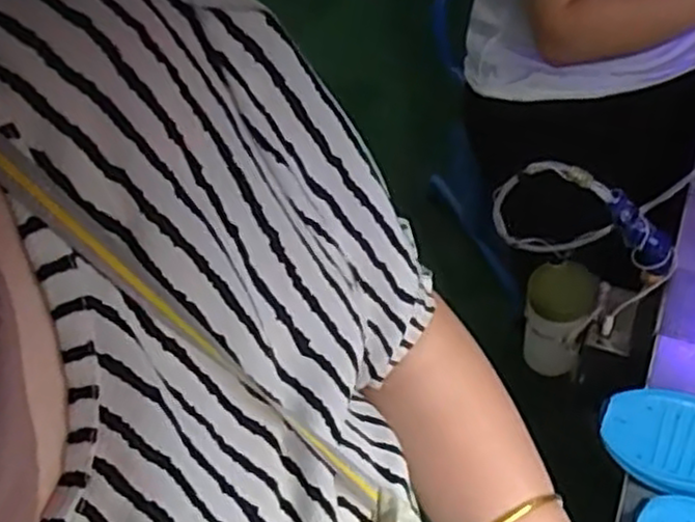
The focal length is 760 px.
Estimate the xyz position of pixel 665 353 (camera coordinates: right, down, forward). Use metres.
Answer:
(0.325, 0.094, 0.751)

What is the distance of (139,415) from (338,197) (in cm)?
12.4

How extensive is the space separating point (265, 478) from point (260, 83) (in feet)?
0.422

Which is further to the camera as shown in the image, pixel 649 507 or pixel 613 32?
pixel 613 32

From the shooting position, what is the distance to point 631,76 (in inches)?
41.32

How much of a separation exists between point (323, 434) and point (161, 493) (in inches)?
2.84

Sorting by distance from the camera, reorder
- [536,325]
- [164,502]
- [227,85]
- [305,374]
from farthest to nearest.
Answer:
[536,325] > [305,374] > [227,85] > [164,502]

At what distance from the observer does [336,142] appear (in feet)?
0.940

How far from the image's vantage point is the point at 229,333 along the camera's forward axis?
0.241 m

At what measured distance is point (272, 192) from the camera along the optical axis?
0.864 ft

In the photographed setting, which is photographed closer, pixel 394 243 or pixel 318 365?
pixel 318 365

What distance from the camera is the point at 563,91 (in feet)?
3.539

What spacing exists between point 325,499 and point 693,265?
66.3cm

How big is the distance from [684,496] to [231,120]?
55.8 cm

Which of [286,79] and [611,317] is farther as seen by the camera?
[611,317]

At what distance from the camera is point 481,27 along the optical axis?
3.771ft

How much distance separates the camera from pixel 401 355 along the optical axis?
391 millimetres

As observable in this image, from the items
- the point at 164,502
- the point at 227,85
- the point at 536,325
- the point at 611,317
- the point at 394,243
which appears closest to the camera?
the point at 164,502

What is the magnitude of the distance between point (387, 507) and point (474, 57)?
3.262 feet

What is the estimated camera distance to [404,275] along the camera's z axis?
0.338 metres

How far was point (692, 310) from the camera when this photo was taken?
0.762m

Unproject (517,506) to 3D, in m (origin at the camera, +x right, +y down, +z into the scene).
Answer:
(0.083, 0.120, 0.363)

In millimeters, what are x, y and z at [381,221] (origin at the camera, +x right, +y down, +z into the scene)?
(14, -16, 318)
